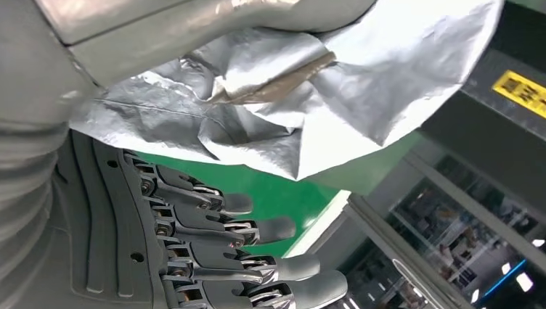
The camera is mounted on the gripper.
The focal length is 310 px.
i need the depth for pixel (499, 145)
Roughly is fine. 277 mm
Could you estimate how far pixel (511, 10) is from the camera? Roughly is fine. 293 mm
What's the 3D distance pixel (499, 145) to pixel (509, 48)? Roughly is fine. 94 mm
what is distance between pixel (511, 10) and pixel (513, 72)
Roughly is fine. 63 mm
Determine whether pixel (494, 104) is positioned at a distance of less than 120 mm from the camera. No
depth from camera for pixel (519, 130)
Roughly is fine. 271 mm
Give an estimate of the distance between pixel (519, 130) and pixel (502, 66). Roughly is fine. 64 mm
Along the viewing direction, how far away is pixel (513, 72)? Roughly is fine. 282 mm
